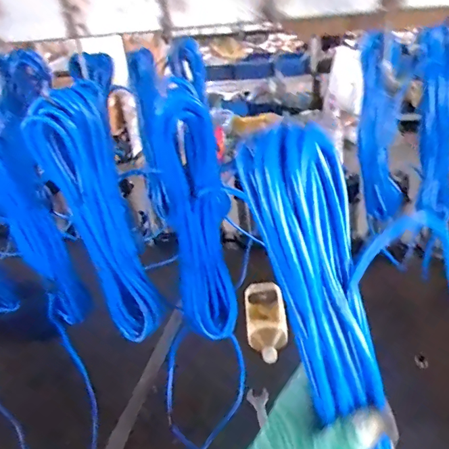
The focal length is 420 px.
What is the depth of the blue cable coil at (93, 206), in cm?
55.4
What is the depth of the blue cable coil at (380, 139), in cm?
76.3
